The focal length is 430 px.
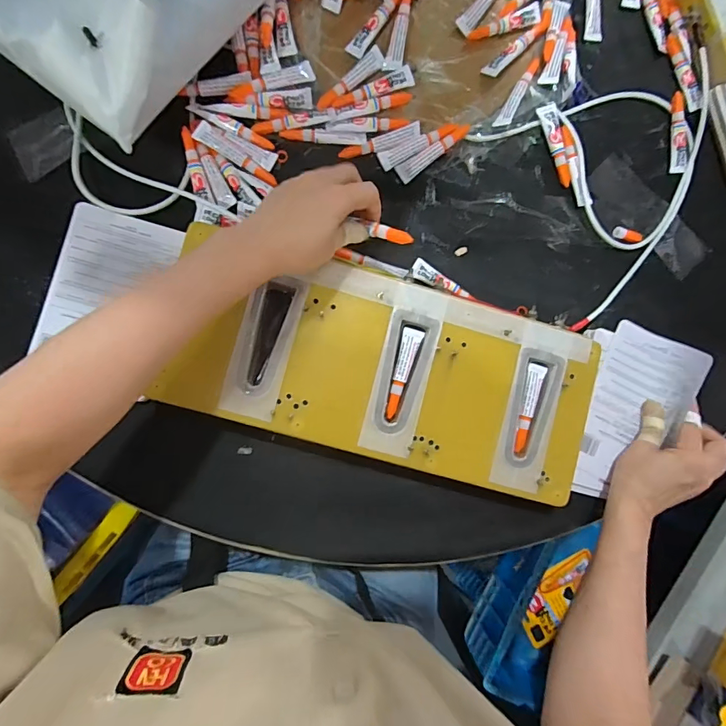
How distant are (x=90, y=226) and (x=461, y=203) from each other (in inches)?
14.59

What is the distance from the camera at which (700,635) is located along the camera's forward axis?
46.9 centimetres

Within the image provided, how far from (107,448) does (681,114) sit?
0.710m

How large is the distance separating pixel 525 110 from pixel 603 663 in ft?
1.750

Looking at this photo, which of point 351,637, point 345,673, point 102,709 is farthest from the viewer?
point 351,637

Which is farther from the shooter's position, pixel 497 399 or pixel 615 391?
pixel 615 391

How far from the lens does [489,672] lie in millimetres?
642

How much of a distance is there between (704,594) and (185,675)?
0.550 meters

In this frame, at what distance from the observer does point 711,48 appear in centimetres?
47.5

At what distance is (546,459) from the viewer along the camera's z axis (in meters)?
0.416

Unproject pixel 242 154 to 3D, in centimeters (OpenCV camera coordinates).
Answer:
(-11.9, -20.7, 42.5)

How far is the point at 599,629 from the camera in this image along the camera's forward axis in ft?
1.210

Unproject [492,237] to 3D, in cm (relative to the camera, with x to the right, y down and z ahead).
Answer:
(14.0, -13.6, 46.3)

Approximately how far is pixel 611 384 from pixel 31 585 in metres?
0.499

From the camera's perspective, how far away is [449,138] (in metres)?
0.445

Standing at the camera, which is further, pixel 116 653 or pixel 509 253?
pixel 509 253

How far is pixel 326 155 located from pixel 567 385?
33.8cm

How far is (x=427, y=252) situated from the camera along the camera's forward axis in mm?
452

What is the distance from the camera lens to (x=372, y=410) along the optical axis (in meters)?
0.399

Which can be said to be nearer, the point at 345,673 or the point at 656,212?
the point at 345,673

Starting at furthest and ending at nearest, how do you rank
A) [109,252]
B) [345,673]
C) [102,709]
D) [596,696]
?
[109,252], [596,696], [345,673], [102,709]

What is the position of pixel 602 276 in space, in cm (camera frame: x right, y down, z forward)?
(26.4, -9.5, 47.4)

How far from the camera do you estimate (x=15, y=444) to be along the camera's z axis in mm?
225
